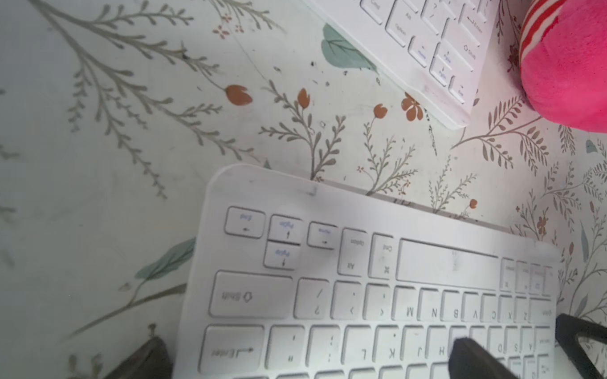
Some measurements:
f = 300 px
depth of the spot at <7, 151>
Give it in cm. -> About 8.0 centimetres.
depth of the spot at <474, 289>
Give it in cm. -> About 15.8 centimetres.
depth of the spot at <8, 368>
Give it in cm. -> About 7.8 centimetres.
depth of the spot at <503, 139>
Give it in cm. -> About 17.1 centimetres.
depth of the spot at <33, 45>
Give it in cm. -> About 8.2 centimetres.
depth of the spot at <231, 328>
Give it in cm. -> About 9.9 centimetres.
